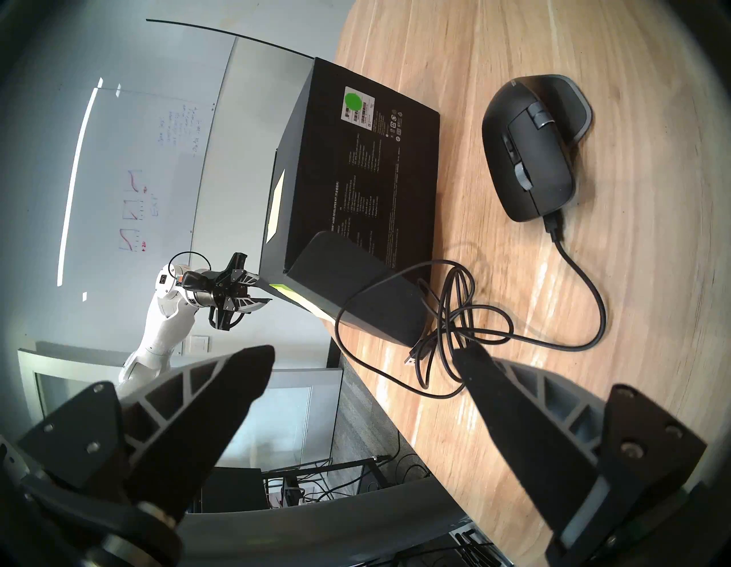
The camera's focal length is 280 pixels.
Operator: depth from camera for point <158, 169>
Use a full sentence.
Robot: The range from the camera to point <158, 169> is 65.4 inches.
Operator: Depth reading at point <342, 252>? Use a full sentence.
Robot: Point <342, 252> has a depth from the camera of 9.1 inches.
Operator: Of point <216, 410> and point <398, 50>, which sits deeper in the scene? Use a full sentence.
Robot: Out of point <216, 410> and point <398, 50>, the one further from the camera is point <398, 50>.
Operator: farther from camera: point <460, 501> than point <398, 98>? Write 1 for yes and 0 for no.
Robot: 0
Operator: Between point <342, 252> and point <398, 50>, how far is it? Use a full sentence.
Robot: The distance from point <398, 50> to point <342, 252> is 16.4 inches.
